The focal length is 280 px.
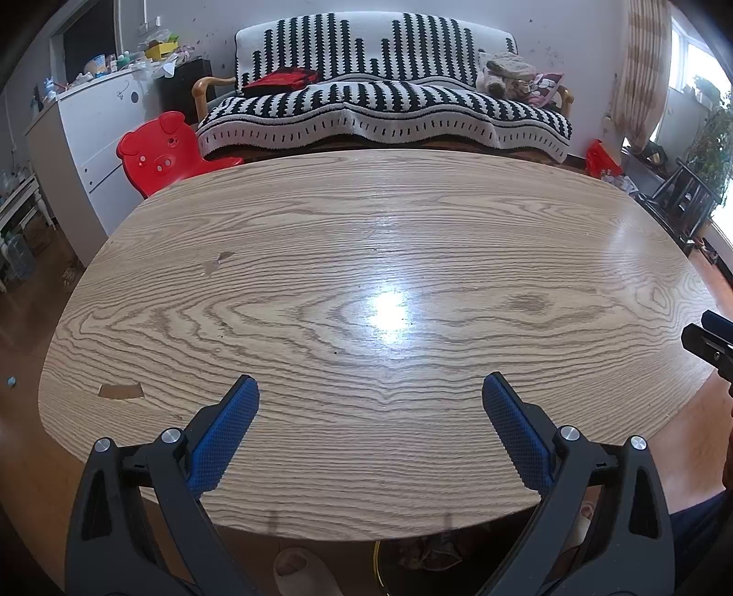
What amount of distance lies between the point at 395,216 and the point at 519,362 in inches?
8.31

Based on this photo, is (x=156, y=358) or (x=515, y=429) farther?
(x=156, y=358)

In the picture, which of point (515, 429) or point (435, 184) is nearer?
point (515, 429)

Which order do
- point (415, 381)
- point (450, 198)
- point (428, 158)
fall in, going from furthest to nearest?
point (428, 158) > point (450, 198) > point (415, 381)

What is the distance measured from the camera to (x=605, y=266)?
0.270m

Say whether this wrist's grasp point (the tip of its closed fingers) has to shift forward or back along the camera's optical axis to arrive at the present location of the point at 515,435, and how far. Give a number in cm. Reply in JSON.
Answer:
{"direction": "back", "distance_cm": 5.5}

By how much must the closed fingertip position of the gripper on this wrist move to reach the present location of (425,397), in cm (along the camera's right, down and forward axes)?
(4.0, 3.3, 5.1)

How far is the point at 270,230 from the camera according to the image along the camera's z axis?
0.307 meters

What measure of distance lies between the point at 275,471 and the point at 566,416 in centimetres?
21.2

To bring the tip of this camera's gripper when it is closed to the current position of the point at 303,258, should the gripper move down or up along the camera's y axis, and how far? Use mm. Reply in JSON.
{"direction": "up", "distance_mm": 74}

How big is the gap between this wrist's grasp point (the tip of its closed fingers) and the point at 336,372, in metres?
0.070

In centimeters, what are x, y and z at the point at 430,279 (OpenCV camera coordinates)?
(5.8, -1.6, 25.4)

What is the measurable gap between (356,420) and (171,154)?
3.641 ft

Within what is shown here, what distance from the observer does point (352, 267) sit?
0.264 metres

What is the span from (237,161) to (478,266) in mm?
885

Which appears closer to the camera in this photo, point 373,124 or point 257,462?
point 257,462

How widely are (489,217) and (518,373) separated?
0.211 metres

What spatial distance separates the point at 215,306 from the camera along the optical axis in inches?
9.25

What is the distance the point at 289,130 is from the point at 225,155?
278 millimetres

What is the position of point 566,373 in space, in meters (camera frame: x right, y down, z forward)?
(0.165, 0.063, 0.184)

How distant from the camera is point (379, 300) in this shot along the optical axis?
0.778 feet

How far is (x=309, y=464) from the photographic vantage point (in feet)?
0.498

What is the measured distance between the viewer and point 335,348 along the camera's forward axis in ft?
0.682

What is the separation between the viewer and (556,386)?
0.583ft

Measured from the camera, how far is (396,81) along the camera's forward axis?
3.227 ft

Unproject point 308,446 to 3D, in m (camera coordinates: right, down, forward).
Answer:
(-0.038, 0.095, 0.159)

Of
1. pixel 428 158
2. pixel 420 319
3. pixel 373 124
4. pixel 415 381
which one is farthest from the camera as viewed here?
pixel 373 124
